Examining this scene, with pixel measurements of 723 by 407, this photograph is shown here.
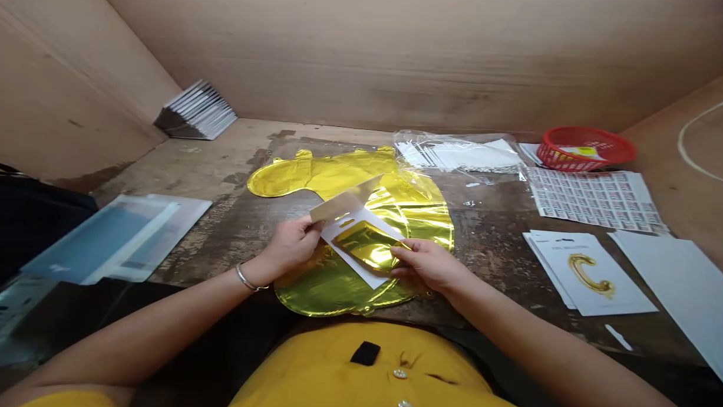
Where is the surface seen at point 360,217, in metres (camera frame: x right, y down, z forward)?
(-0.003, 0.036, 0.361)

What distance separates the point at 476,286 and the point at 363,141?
485mm

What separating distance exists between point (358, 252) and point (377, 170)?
25.3cm

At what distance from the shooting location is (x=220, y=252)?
0.312 m

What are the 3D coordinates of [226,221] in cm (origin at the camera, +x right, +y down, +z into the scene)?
(-26.2, 4.7, 35.1)

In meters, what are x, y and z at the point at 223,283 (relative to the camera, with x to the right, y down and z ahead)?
(-0.165, 0.127, 0.215)

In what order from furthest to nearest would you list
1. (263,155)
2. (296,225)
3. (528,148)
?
1. (528,148)
2. (263,155)
3. (296,225)

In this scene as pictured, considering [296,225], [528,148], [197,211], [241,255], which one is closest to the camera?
[296,225]

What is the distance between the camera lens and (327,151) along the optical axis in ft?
1.606

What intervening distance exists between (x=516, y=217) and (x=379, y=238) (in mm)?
295

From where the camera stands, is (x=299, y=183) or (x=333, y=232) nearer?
(x=333, y=232)

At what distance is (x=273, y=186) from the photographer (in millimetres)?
408

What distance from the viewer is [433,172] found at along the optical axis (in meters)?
0.452

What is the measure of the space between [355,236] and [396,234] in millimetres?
75

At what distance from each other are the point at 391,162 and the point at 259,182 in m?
0.314

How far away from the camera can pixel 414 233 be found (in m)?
0.347

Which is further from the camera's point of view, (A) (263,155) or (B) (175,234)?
(A) (263,155)

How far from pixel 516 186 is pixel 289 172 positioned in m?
0.522

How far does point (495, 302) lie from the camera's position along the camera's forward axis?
207 millimetres

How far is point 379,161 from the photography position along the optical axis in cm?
46.4

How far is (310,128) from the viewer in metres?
0.553

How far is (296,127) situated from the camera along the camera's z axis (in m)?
0.552

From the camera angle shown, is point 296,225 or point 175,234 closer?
point 296,225
